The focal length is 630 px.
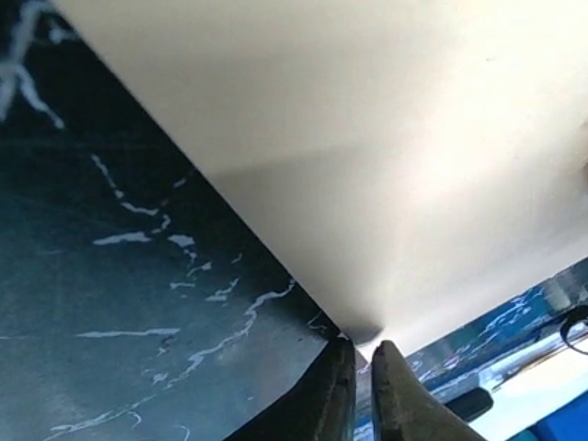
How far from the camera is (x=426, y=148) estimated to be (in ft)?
0.250

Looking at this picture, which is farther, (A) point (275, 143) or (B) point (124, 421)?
(B) point (124, 421)

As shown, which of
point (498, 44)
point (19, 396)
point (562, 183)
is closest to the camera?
point (498, 44)

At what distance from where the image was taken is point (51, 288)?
6.5 centimetres

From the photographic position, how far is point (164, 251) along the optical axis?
6.9 centimetres

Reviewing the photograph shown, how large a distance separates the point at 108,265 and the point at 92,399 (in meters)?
0.043

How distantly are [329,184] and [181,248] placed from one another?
0.018 m

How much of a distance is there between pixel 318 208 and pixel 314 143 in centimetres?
1.5

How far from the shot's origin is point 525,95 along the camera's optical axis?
77 mm

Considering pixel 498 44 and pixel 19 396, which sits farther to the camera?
pixel 19 396

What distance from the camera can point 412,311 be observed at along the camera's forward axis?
15.3 cm

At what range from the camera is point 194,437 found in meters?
0.167

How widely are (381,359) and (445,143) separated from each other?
0.175ft

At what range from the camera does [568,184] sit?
0.123 m

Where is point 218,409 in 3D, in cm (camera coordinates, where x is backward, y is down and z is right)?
(-15.1, 4.5, -1.8)

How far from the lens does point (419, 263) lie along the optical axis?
4.67 inches

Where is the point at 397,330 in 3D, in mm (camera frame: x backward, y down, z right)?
(-167, 30, 28)

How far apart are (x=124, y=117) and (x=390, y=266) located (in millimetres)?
73

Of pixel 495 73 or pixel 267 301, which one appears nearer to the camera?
pixel 495 73

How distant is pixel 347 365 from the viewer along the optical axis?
0.413 ft

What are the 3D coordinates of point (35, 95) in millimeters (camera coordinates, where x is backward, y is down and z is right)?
(-43, -8, -16)

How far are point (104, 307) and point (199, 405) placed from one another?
7.1 cm

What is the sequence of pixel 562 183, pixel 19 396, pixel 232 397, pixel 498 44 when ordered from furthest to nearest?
pixel 232 397
pixel 562 183
pixel 19 396
pixel 498 44
